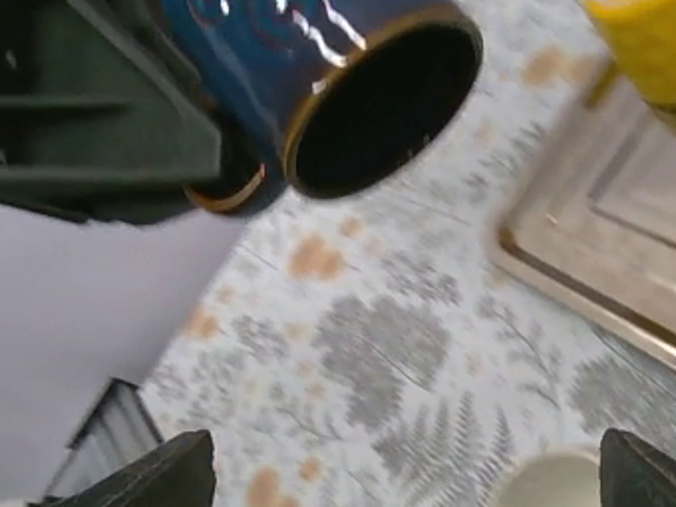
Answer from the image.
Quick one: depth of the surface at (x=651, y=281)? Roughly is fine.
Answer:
Approx. 46 centimetres
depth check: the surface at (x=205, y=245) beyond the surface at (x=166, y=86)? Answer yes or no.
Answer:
Yes
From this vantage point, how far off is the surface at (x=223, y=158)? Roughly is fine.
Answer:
Approx. 22 centimetres
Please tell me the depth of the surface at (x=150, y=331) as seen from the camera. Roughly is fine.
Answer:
Approx. 88 centimetres
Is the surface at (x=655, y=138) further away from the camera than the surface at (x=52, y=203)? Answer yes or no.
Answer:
Yes
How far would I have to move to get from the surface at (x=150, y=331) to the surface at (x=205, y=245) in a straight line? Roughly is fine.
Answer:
Approx. 11 centimetres
